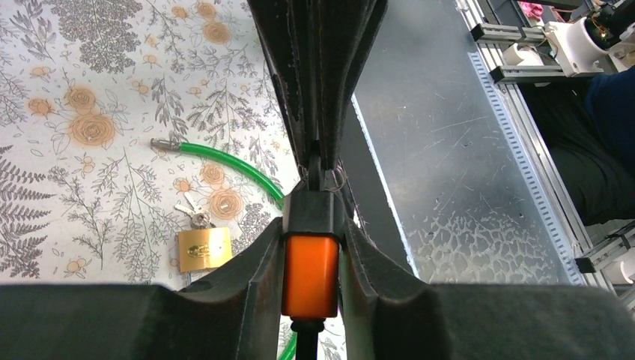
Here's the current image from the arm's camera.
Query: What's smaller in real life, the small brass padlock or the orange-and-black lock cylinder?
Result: orange-and-black lock cylinder
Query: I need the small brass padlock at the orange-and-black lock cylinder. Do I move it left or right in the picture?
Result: right
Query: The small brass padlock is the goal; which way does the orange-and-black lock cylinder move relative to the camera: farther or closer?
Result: farther
